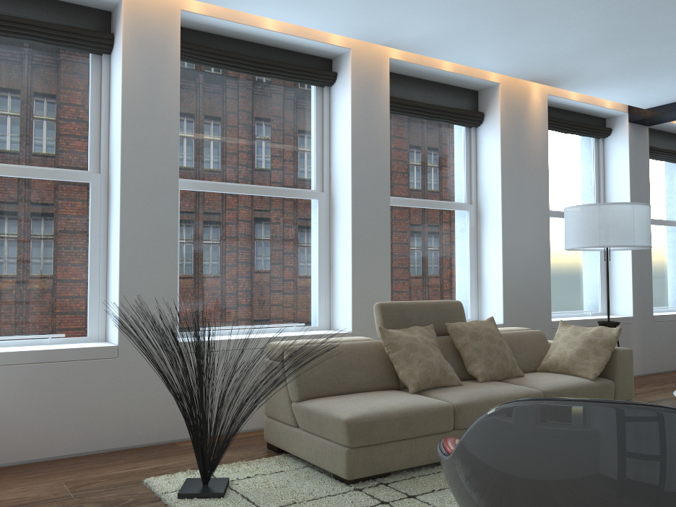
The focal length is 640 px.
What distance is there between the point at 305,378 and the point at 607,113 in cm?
532

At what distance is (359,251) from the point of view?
17.2ft

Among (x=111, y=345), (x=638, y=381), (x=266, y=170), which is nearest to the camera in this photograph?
(x=111, y=345)

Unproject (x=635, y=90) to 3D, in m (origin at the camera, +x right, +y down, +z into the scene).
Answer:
(3.00, -1.64, 6.46)

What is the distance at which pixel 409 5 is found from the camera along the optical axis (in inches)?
174

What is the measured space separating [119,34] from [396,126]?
2629 mm

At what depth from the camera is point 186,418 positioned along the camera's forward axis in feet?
10.7

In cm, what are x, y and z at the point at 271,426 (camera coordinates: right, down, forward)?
(-43, 110, 410)

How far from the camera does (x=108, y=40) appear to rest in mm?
4417

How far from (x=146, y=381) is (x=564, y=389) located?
2.80 m

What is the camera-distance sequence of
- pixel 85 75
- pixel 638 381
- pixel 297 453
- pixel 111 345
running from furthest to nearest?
pixel 638 381 > pixel 85 75 > pixel 111 345 > pixel 297 453

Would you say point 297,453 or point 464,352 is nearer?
point 297,453

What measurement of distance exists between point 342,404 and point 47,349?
6.10 feet

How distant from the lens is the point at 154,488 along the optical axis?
3.34 meters

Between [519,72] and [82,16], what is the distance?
3.74 metres

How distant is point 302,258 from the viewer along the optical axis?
5331 millimetres

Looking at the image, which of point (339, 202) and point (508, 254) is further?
point (508, 254)

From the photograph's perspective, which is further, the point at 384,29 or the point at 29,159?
the point at 384,29

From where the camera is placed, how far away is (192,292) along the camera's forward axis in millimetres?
4807

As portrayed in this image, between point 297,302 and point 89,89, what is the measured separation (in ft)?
7.39

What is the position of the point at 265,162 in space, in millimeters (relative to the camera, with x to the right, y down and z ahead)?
(-593, -740, 5220)

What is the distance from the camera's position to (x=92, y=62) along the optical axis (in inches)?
177

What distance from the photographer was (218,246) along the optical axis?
16.2 ft
